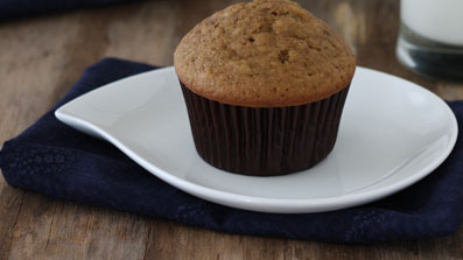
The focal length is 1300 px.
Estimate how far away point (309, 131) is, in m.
0.521
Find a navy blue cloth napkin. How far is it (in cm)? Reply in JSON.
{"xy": [156, 198], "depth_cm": 50.9}
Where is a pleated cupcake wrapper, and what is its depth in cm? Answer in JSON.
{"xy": [264, 134], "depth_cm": 51.9}
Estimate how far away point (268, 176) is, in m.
0.526
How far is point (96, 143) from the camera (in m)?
0.548
